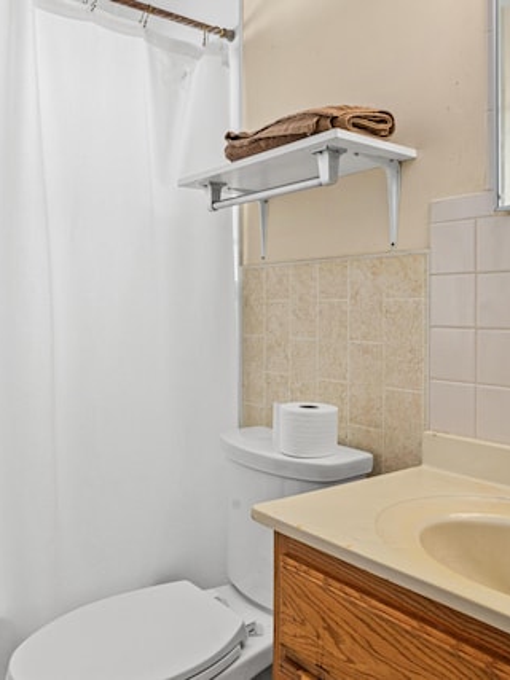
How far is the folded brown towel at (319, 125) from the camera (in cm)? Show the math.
Edges: (225, 143), (395, 117)
True size ≈ 35.6 cm
Apparent size = √((395 − 225)² + (143 − 117)²) = 172 px
Focal length ≈ 640 px
Depth = focal length × true size / apparent size = 640 × 35.6 / 172 = 132.5 cm
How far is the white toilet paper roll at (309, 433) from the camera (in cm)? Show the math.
Edges: (272, 429), (338, 429)
True size ≈ 14.2 cm
Apparent size = 338 − 272 = 66 px
Depth = focal length × true size / apparent size = 640 × 14.2 / 66 = 137.7 cm
